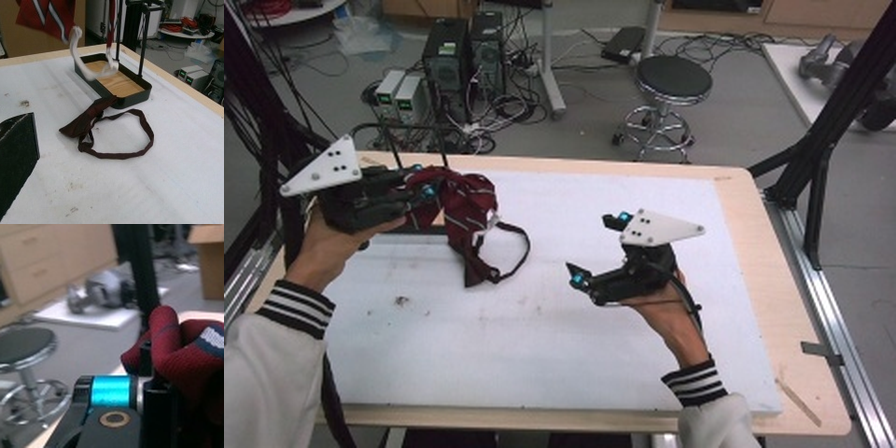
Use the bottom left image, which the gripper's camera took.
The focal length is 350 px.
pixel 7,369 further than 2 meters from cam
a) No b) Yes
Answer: a
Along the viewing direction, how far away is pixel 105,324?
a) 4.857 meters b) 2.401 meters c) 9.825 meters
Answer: b
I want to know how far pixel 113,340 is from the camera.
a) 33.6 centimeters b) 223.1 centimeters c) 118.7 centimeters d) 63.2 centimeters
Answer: b
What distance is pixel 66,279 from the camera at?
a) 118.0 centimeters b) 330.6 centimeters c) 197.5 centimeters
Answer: b
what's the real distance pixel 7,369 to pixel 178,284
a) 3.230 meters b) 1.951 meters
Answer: b
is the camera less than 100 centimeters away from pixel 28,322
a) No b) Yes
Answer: a
